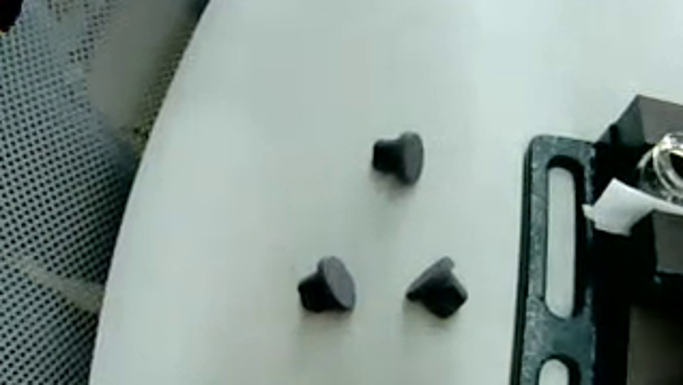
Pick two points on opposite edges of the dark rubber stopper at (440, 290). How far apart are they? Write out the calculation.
Physical span ≈ 1.6 cm
Edges: (423, 273), (459, 309)
Span in pixels = √((459 − 423)² + (309 − 273)²) = 51 px
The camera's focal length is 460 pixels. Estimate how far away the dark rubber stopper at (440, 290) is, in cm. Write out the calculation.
Depth = focal length × physical span ÷ span in pixels = 460 × 1.6 ÷ 51 = 14.4 cm
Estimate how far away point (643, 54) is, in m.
0.184
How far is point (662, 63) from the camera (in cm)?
18.2
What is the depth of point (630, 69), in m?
0.181
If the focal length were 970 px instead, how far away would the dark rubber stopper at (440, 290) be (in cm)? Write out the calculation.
Depth = focal length × physical span ÷ span in pixels = 970 × 1.6 ÷ 51 = 30.4 cm
